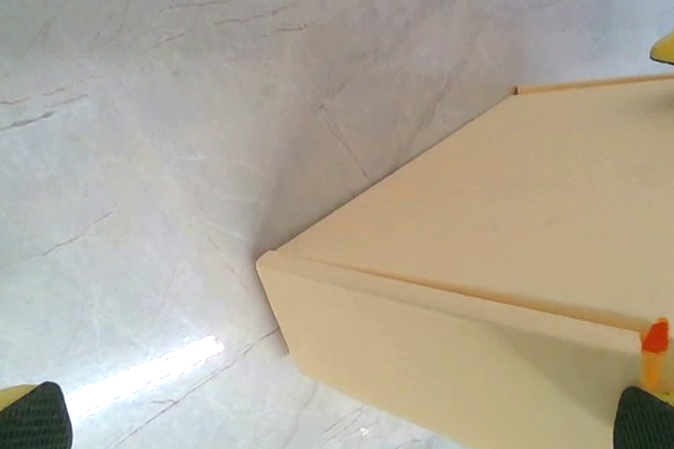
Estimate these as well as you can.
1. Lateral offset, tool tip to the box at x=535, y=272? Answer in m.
0.039 right
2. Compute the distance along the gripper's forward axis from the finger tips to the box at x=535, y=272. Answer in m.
0.029
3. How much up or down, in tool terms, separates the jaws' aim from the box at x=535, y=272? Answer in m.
0.009 up
